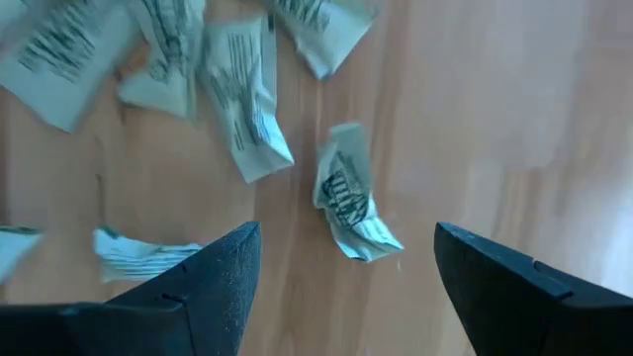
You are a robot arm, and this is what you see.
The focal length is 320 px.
To drag a cursor across this photo from the pale green paper sachet located at <341, 196> to the pale green-and-white paper sachet located at <159, 89>, which way would you move the mouse, left or right?
=> left
A guess about which side of the pale green-and-white paper sachet located at <159, 89> the pale green paper sachet located at <341, 196> is on turned out incorrect. Which side was guessed, right or left?
=> left
